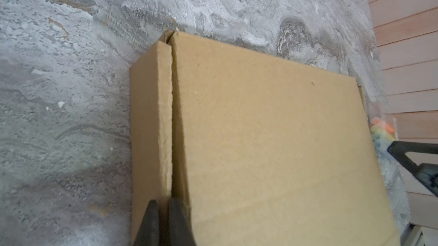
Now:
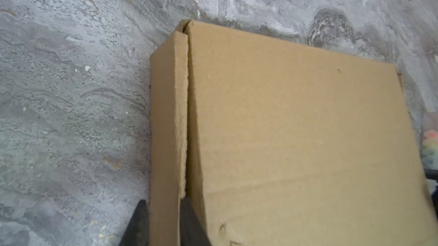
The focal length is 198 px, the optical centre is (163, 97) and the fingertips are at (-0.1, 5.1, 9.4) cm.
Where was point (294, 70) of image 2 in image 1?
[276, 84]
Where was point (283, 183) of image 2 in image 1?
[269, 202]
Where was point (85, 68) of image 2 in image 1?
[58, 104]
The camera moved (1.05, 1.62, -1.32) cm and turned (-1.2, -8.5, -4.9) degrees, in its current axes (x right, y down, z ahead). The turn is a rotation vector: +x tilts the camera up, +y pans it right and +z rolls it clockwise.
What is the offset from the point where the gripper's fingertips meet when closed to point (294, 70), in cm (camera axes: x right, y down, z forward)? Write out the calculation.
Same point in image 1: (276, 84)
Lens distortion: small
Without the rotation = (276, 84) rotated by (1.2, 8.5, 4.9) degrees = (320, 90)
Disparity in x = 320 - 294 = 26 px
Pixels from centre = 320 - 163 = 157 px
Depth = (focal length * move right - pixels from centre * move ahead) / disparity = (198 * 1.05 - 157 * (-1.32)) / 26 = (207.9 - (-207.24)) / 26 = 415.14 / 26 = 16.0 cm
Right of the camera ≈ 10.6 cm
Down from the camera ≈ -2.0 cm
From the fingertips = (right, down, depth) - fingertips = (10.6, -2.0, 16.0) - (-0.1, 5.1, 9.4) = (10.7, -7.1, 6.6) cm
Would closing now pinch that exact spot? no
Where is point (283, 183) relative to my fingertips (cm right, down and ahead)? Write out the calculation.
Same point in image 1: (269, 202)
Lens distortion: small
Without the rotation = (269, 202) rotated by (1.2, 8.5, 4.9) degrees = (298, 217)
Disparity in y = 217 - 183 = 34 px
Pixels from centre = 217 - 97 = 120 px
Depth = (focal length * move down - pixels from centre * move ahead) / disparity = (198 * 1.62 - 120 * (-1.32)) / 34 = (320.76 - (-158.4)) / 34 = 479.16 / 34 = 14.1 cm
Right of the camera ≈ 8.6 cm
Down from the camera ≈ 5.8 cm
From the fingertips = (right, down, depth) - fingertips = (8.6, 5.8, 14.1) - (-0.1, 5.1, 9.4) = (8.7, 0.7, 4.7) cm
Would closing now pinch that exact spot? no
